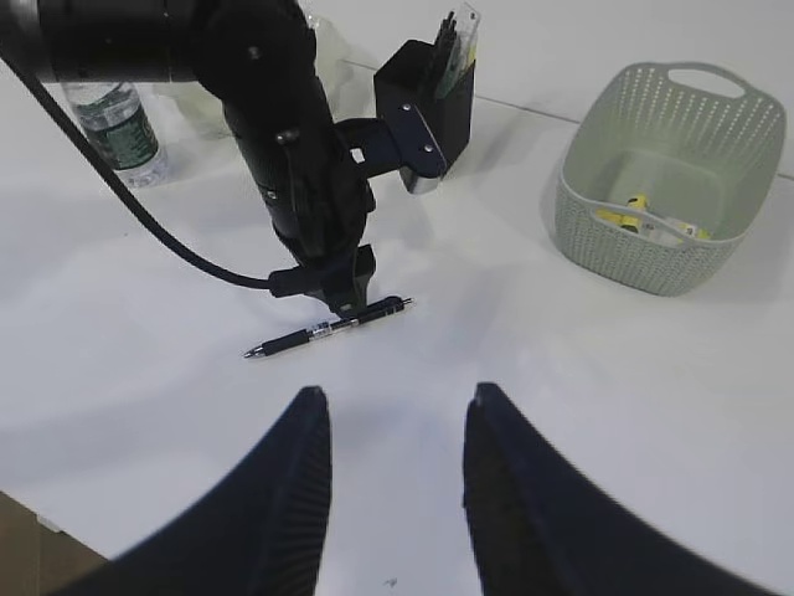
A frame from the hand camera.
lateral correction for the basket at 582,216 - right
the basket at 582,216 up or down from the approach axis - down
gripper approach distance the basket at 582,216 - 36 cm
